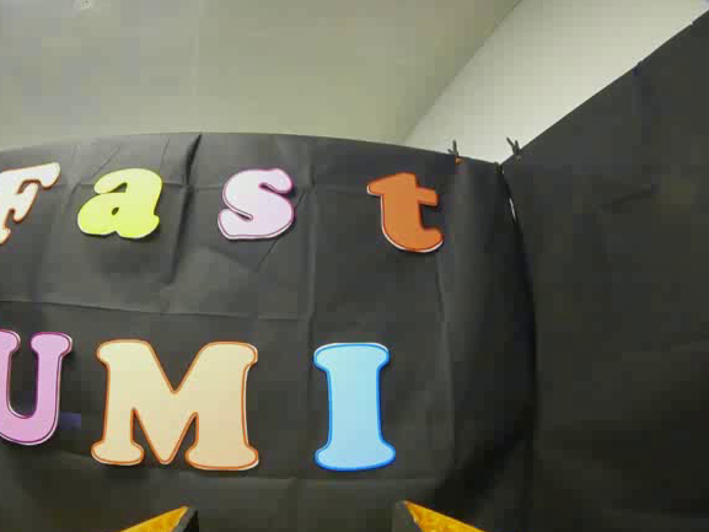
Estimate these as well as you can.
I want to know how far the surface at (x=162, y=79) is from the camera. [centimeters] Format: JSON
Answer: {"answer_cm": 186.1}
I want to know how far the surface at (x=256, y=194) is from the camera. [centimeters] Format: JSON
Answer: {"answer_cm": 102.4}
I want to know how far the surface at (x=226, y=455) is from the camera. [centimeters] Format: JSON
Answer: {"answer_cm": 64.3}
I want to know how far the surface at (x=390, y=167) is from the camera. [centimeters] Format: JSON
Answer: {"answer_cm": 122.0}
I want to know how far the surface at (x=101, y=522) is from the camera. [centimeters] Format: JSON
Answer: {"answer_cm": 51.6}
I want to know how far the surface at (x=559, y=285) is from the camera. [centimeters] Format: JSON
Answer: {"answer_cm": 92.7}
